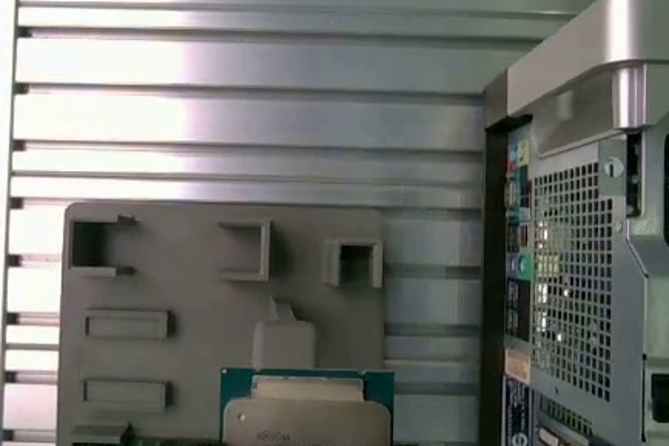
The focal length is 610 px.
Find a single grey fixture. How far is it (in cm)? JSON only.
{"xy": [165, 315], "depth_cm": 40.0}
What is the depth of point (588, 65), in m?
0.27
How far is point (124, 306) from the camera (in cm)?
41.2
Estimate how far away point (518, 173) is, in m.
0.38
